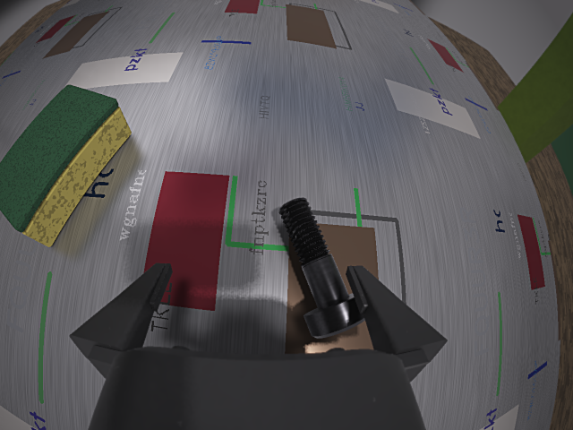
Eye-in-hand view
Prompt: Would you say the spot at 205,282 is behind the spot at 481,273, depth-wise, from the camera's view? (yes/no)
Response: no

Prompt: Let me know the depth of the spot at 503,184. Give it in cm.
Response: 19.8 centimeters

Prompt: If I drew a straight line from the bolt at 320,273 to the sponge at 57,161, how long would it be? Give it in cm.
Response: 14.7 centimeters

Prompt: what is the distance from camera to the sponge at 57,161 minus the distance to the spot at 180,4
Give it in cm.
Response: -14.3 centimeters

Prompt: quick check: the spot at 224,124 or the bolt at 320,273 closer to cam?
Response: the bolt at 320,273

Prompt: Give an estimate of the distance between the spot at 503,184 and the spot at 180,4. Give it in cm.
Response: 44.2 centimeters

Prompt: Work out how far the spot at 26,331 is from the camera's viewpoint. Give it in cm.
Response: 8.3 centimeters

